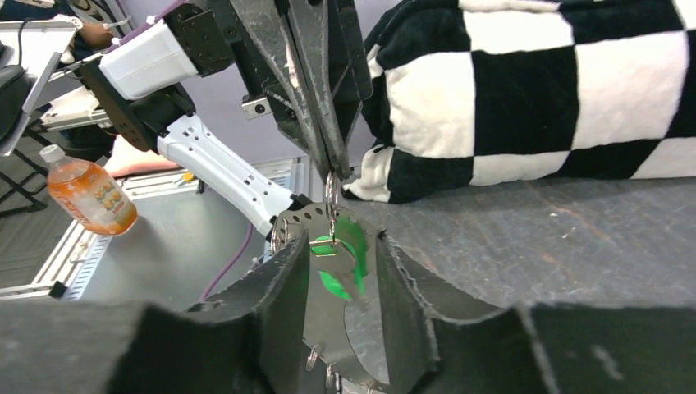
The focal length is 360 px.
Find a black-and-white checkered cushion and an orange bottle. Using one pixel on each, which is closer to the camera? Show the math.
Black-and-white checkered cushion: pixel (574, 90), depth ≈ 50.9 cm
Orange bottle: pixel (90, 197), depth ≈ 64.9 cm
Compare the depths: 50.9 < 64.9
Answer: black-and-white checkered cushion
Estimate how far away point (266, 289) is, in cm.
8.5
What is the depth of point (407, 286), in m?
0.088
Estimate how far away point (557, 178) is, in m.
0.659
